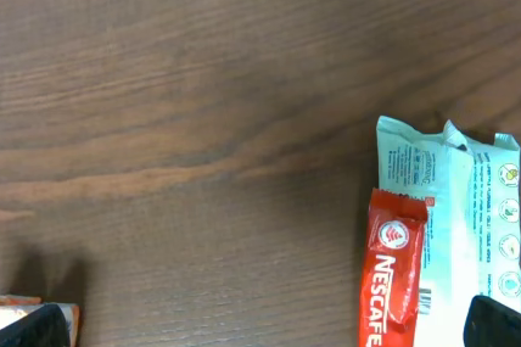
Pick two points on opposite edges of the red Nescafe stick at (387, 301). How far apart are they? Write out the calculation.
Physical span ≈ 2.9 cm
Edge pixels: (359, 299), (417, 305)
Span in pixels = √((417 − 359)² + (305 − 299)²) = 58 px
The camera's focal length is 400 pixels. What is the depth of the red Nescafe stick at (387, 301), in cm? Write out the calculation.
Depth = focal length × physical span ÷ span in pixels = 400 × 2.9 ÷ 58 = 20.0 cm
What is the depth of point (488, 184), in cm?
20.8
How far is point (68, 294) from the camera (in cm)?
24.8
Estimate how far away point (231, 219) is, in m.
0.247
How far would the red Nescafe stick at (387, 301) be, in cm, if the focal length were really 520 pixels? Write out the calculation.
Depth = focal length × physical span ÷ span in pixels = 520 × 2.9 ÷ 58 = 26.0 cm
